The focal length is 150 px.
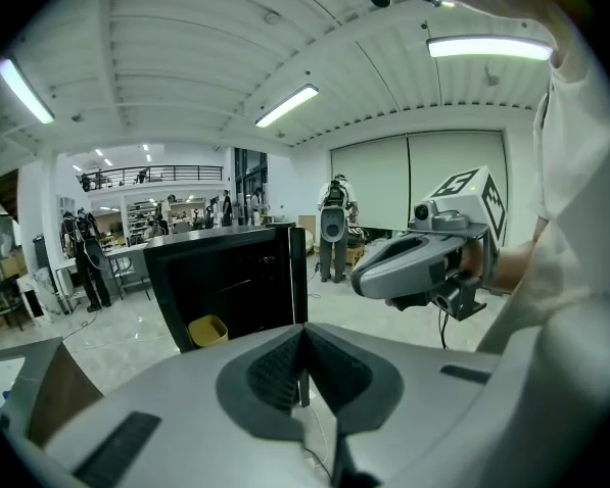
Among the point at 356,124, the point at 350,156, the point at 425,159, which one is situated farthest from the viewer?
the point at 350,156

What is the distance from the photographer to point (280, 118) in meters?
2.495

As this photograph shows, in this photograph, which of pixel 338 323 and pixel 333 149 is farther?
pixel 333 149

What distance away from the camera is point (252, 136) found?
305.1cm

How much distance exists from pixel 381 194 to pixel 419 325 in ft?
8.204

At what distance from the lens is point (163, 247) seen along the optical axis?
24.5cm

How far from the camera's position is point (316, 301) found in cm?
197.0

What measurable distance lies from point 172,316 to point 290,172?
4.457m

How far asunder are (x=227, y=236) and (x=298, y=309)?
0.374 meters

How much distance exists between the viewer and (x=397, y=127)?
2.247m

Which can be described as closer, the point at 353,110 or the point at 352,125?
the point at 353,110

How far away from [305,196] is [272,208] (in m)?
1.386

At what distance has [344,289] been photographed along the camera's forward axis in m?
2.259

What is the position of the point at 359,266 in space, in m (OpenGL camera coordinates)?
(0.047, -0.020, -0.129)

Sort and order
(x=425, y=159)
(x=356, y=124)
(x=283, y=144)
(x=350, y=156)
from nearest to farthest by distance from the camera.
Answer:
(x=425, y=159)
(x=356, y=124)
(x=350, y=156)
(x=283, y=144)

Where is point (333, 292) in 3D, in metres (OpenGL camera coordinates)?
(0.422, -0.715, -2.190)

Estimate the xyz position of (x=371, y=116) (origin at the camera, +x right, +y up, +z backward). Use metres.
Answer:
(1.296, 2.490, -2.392)

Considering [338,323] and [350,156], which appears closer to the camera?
[338,323]

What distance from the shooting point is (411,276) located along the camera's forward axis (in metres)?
0.103

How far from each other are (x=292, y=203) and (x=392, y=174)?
2.653 m

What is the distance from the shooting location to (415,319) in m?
1.450

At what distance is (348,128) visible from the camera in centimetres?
282.2

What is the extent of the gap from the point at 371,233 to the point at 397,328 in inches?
87.51
